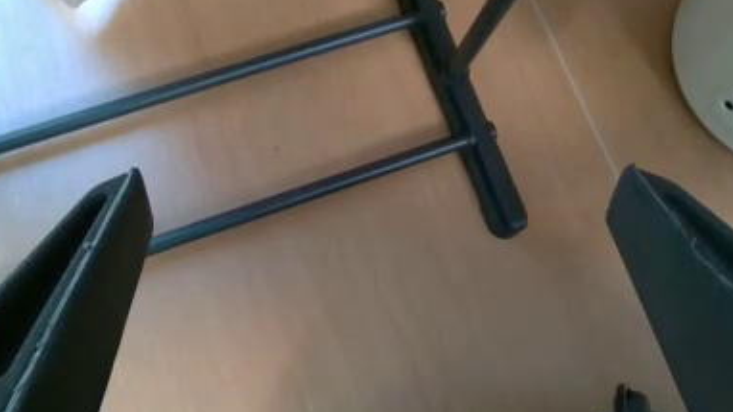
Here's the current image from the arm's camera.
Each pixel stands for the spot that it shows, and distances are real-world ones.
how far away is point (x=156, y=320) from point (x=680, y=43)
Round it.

72 cm

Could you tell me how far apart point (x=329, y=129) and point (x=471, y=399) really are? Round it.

36 cm

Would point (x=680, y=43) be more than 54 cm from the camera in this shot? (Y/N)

Y

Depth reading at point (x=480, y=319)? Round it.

74 cm

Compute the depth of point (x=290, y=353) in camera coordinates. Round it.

70 cm

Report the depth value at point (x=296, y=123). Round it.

76 cm

